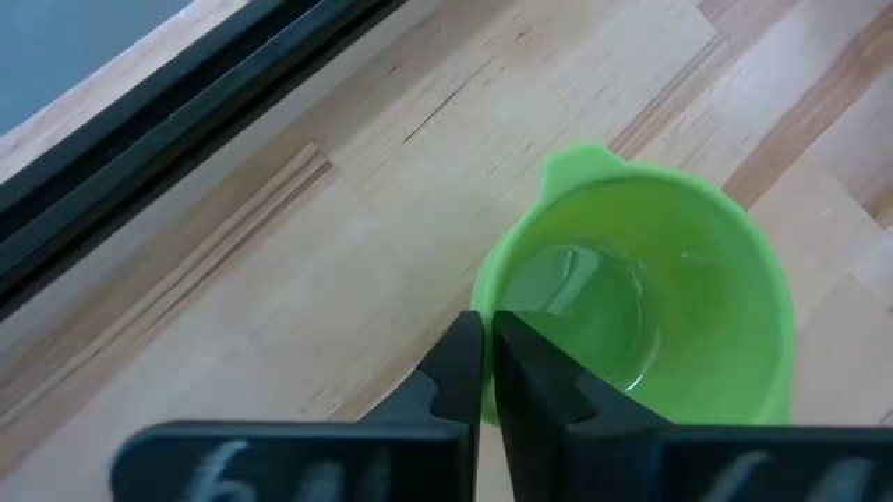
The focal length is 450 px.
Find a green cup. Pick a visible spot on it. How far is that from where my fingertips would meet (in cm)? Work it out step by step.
Where the fingertips would meet: pixel (491, 334), depth ≈ 11.0 cm
Green cup: pixel (634, 267), depth ≈ 14.6 cm
Forward = object depth - fingertip depth = 14.6 - 11.0 = 3.6 cm
Right of the fingertips ≈ 5.0 cm
Down from the fingertips ≈ -1.5 cm
Distance = √(forward² + right² + down²) = √(3.6² + 5.0² + (-1.5)²) = 6.3 cm
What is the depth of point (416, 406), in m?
0.061
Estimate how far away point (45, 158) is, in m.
0.128
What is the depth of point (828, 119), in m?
0.177
